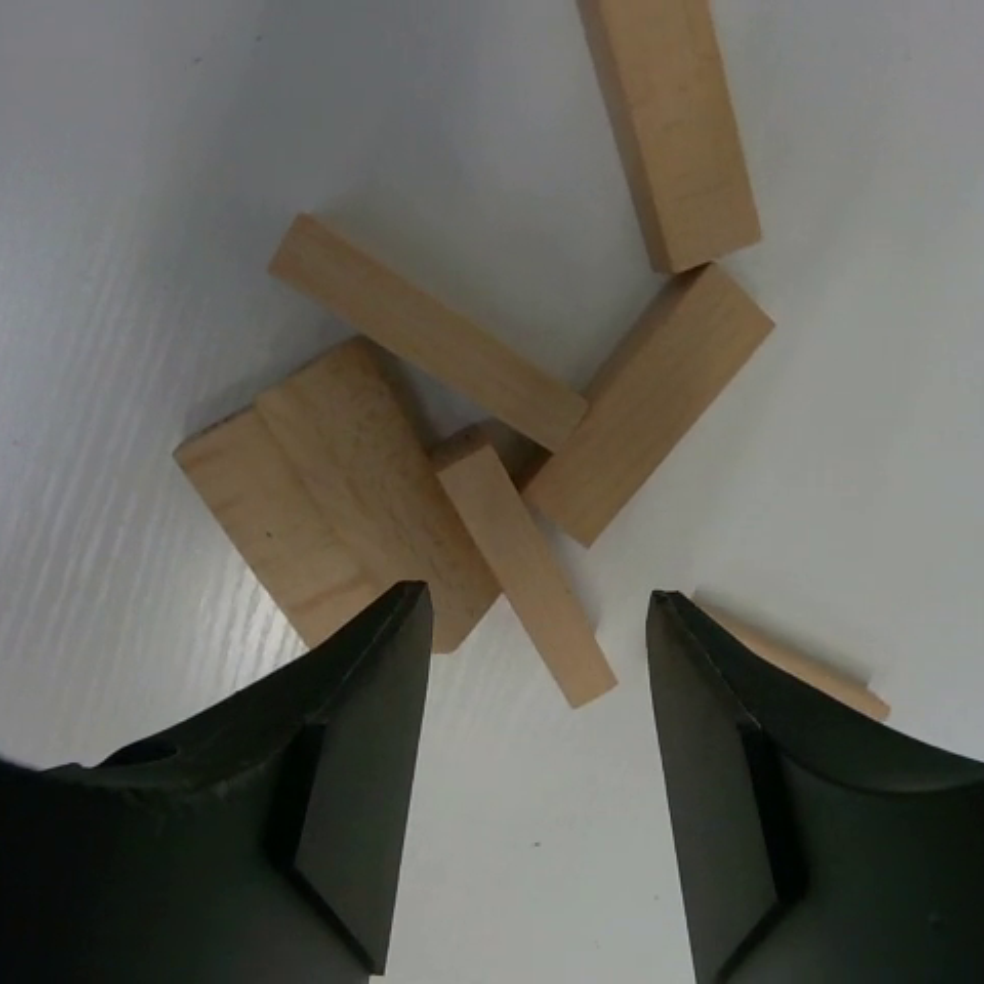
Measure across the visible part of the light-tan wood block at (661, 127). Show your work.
True size ≈ 2.7 cm
Edge pixels: (616, 139), (732, 110)
Size in the image = sqrt((732 - 616)^2 + (139 - 110)^2) = 120 px
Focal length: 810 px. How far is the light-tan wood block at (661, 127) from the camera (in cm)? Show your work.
Depth = focal length * true size / size in the image = 810 * 2.7 / 120 = 18.2 cm
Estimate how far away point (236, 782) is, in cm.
6.4
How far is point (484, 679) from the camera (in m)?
0.23
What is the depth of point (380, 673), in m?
0.11
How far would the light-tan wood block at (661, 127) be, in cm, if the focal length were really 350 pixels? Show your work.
Depth = focal length * true size / size in the image = 350 * 2.7 / 120 = 7.9 cm
